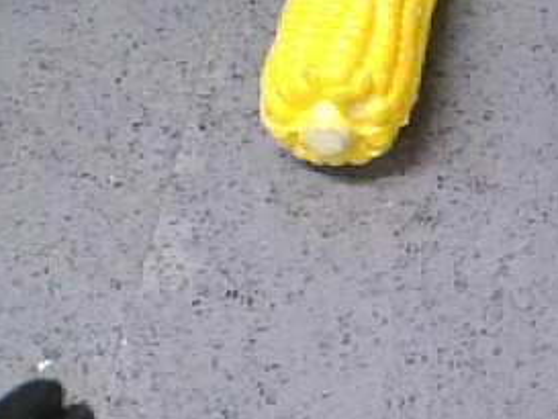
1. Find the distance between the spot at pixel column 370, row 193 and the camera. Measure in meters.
0.324 m or so.
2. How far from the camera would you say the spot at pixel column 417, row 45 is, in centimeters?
It's 31.2 cm away.
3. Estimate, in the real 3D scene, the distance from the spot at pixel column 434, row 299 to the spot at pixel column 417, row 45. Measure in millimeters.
79 mm
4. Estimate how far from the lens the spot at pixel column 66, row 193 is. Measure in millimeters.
Its depth is about 337 mm.
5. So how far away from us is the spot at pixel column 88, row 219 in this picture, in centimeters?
It's roughly 33.1 cm from the lens.
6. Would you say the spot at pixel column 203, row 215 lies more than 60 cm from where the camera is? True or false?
False.
